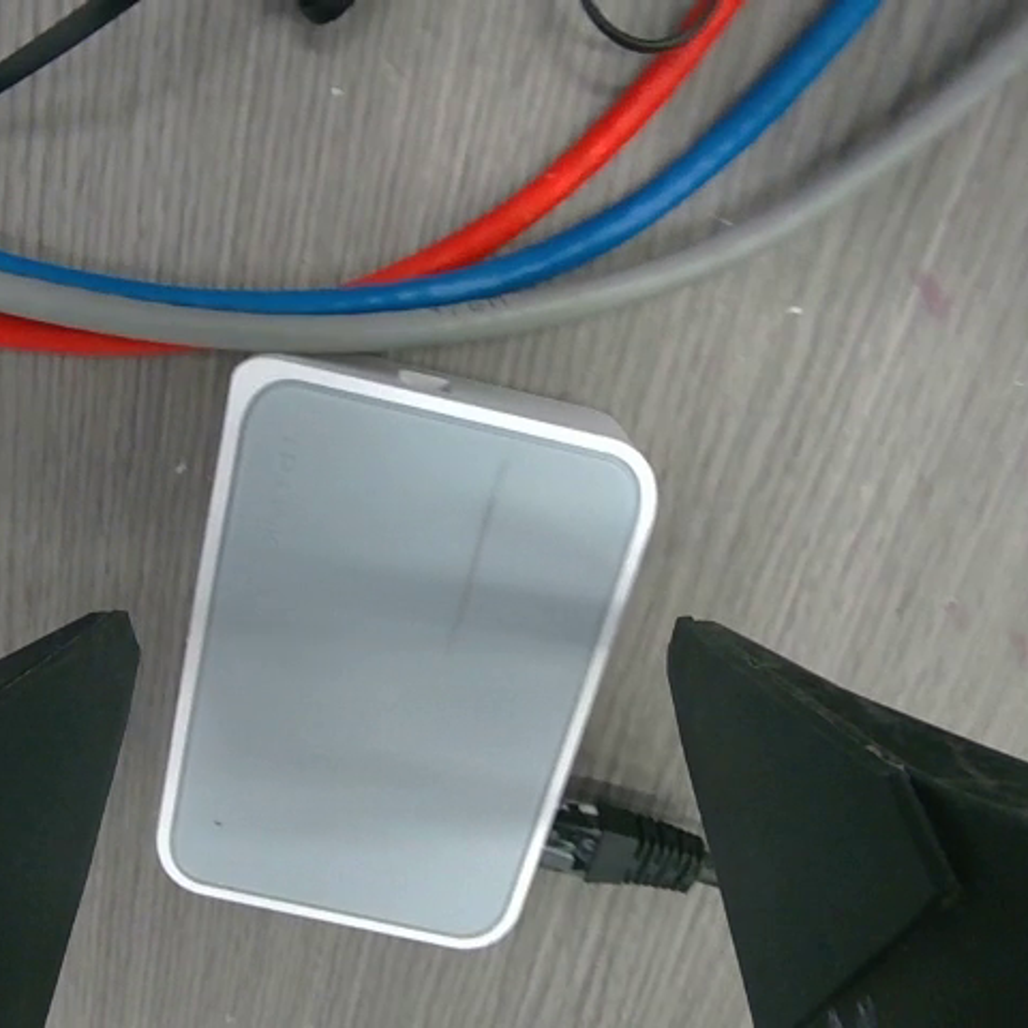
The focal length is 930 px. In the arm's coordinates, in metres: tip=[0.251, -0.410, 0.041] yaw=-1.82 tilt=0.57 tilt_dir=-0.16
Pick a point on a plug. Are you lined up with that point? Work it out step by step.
Plug: pixel (611, 840)
Spot straight below the gripper: (397, 619)
Gap right in the image ~ 0.040 m
Gap up in the image ~ -0.050 m
Image right, in the arm's axes = (cos(yaw), sin(yaw)) = (cos(-1.82), sin(-1.82)) = (-0.247, -0.969)
Image up, in the arm's axes = (-sin(yaw), cos(yaw)) = (0.969, -0.247)
Move = gap right * image right + gap up * image up = 0.040 * (-0.247, -0.969) + (-0.050) * (0.969, -0.247) = (-0.058, -0.026) m
Goal = tip + move = (0.251, -0.410) + (-0.058, -0.026) = (0.193, -0.436) m
Distance to move = sqrt((-0.058)**2 + (-0.026)**2) = 0.064 m
Lined up (within 0.02 m)? 0.064 >= 0.02, so no
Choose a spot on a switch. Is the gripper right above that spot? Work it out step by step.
Switch: pixel (407, 643)
Spot straight below the gripper: (397, 619)
Gap right in the image ~ 0.001 m
Gap up in the image ~ -0.005 m
Image right, in the arm's axes = (cos(yaw), sin(yaw)) = (cos(-1.82), sin(-1.82)) = (-0.247, -0.969)
Image up, in the arm's axes = (-sin(yaw), cos(yaw)) = (0.969, -0.247)
Move = gap right * image right + gap up * image up = 0.001 * (-0.247, -0.969) + (-0.005) * (0.969, -0.247) = (-0.005, 0.000) m
Goal = tip + move = (0.251, -0.410) + (-0.005, 0.000) = (0.246, -0.410) m
Distance to move = sqrt((-0.005)**2 + 0.000**2) = 0.005 m
Lined up (within 0.02 m)? 0.005 < 0.02, so yes
